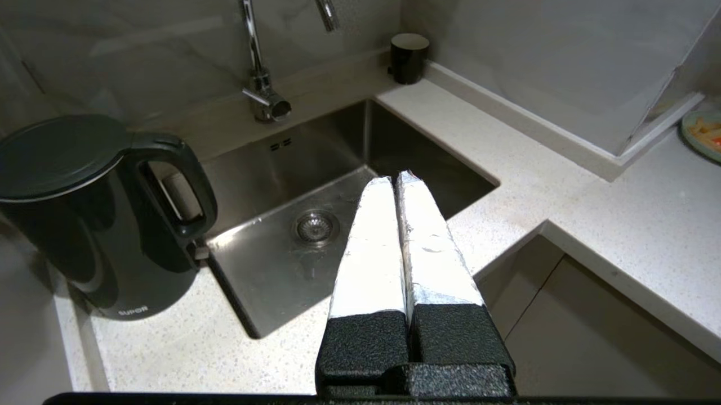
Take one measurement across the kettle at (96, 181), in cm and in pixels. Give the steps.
Real size ≈ 25.2 cm
Edge pixels: (37, 123), (194, 279)
Size in pixels = sqrt((194 - 37)^2 + (279 - 123)^2) = 221 px
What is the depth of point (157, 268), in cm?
45.7
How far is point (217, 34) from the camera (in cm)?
69.5
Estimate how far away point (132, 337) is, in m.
0.468
